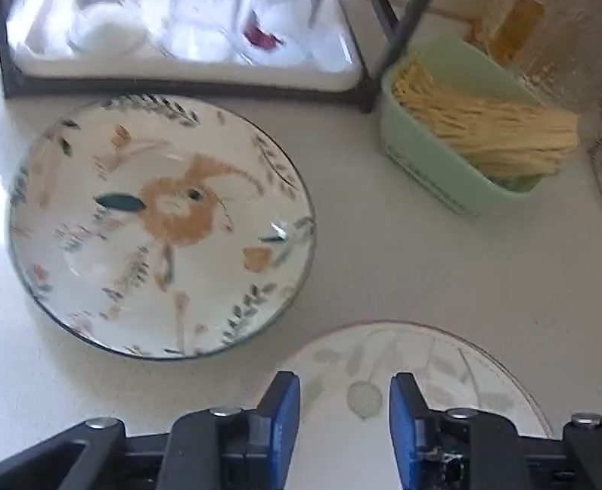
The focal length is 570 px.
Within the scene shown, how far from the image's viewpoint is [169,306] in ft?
1.024

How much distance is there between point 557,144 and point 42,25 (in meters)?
0.401

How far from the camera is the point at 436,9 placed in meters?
0.567

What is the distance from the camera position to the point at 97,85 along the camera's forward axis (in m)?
0.377

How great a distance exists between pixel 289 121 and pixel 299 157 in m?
0.036

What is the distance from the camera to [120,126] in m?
0.356

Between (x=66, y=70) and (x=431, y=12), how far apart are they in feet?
1.284

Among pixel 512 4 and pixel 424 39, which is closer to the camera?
pixel 512 4

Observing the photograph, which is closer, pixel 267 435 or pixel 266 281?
pixel 267 435

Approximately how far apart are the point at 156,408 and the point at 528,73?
0.382 metres

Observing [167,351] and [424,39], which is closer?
[167,351]

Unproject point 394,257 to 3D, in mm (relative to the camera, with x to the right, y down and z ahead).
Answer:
(63, 9, 381)

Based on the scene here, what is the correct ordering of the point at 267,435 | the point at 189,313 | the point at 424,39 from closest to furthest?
the point at 267,435, the point at 189,313, the point at 424,39

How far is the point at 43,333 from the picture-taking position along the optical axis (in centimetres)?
28.9

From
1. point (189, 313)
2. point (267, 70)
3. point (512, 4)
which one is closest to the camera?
point (189, 313)

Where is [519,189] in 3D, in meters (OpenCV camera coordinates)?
(0.156, -0.040, 0.382)

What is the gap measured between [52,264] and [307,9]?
258 millimetres

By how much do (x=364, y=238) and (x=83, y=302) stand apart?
0.189 meters

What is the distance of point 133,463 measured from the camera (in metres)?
0.094

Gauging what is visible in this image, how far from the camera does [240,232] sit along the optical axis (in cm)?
35.2

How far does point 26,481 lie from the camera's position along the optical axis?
0.078 meters

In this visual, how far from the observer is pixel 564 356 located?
0.379 meters

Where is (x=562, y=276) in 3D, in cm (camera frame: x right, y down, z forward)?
(20.8, 2.4, 41.9)
